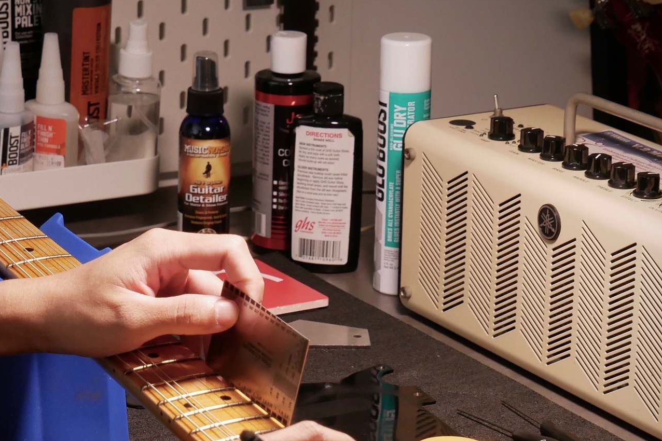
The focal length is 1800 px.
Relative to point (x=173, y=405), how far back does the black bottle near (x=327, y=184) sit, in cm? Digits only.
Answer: 32
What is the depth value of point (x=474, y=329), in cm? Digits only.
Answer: 122
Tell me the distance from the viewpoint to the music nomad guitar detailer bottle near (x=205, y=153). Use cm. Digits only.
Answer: 134
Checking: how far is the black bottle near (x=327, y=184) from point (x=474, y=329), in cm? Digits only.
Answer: 17
